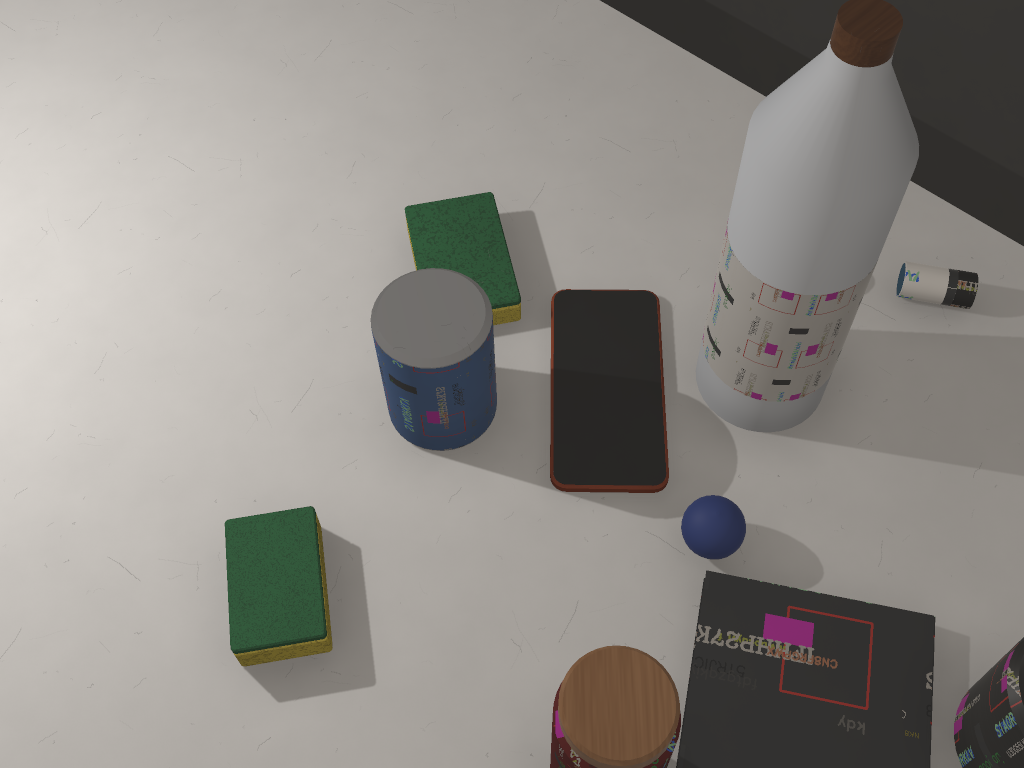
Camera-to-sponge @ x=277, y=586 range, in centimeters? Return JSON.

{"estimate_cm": 69.4}

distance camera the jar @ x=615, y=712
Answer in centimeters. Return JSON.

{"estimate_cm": 53.3}

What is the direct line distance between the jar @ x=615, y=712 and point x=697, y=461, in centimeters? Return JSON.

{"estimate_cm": 26.6}

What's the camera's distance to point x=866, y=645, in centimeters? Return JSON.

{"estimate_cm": 68.6}

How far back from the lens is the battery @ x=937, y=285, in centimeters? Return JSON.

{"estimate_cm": 81.3}

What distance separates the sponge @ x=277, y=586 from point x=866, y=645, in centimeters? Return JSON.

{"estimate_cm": 35.2}

